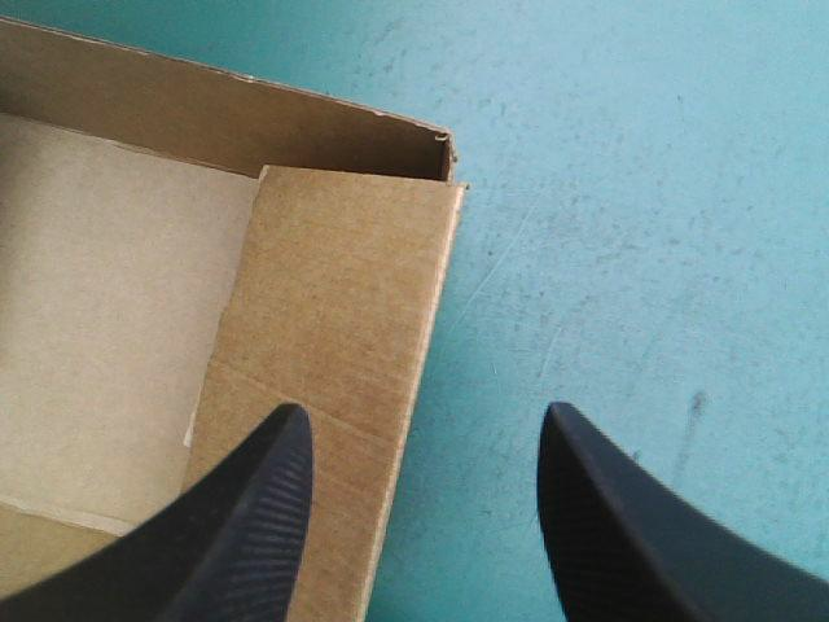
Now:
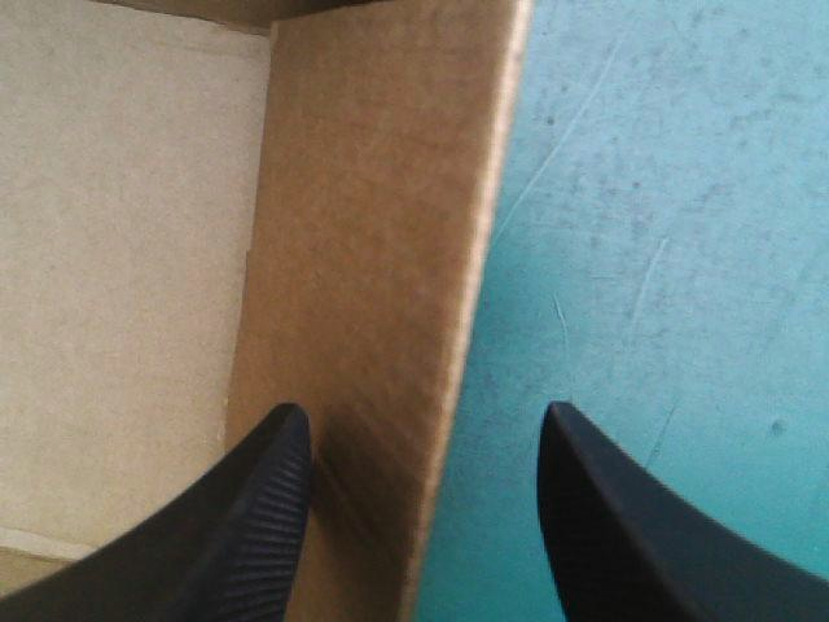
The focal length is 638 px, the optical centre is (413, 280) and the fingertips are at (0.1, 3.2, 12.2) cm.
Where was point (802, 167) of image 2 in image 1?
[640, 288]
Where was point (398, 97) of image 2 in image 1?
[389, 221]
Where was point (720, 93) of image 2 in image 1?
[590, 243]
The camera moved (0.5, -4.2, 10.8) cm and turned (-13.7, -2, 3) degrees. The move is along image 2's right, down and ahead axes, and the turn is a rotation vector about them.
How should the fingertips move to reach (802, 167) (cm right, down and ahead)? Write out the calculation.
Same point in image 1: (640, 288)
Lens distortion: small
With the camera's turn undone = (640, 288) rotated by (13.7, 2, -3) degrees = (668, 119)
Parallax in x = 668 - 802 = -134 px
Pixels from centre = 668 - 413 = 255 px
Depth = (focal length · move right - pixels from centre · move ahead) / parallax = (638 · 0.5 - 255 · 10.8) / (-134) = (319 - 2754) / (-134) = -2435 / (-134) = 18.2 cm
Right of the camera = (x - centre x) · depth / focal length = (802 - 413) · 18.2 / 638 = 11.1 cm
Down from the camera = (y - centre y) · depth / focal length = (167 - 280) · 18.2 / 638 = -3.2 cm
Offset = (right, down, depth) - fingertips = (11.1, -3.2, 18.2) - (0.1, 3.2, 12.2) = (11.0, -6.4, 6.0) cm
Between the fingers? no
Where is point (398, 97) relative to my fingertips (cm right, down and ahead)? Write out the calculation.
Same point in image 1: (389, 221)
Lens distortion: small, but there's too little parallax to triangulate reliably
Depth ≈ 10.9 cm
Right of the camera = (x - centre x) · depth / focal length = (398 - 413) · 10.9 / 638 = -0.3 cm
Down from the camera = (y - centre y) · depth / focal length = (97 - 280) · 10.9 / 638 = -3.1 cm
Offset = (right, down, depth) - fingertips = (-0.3, -3.1, 10.9) - (0.1, 3.2, 12.2) = (-0.4, -6.3, -1.3) cm
Between the fingers? no
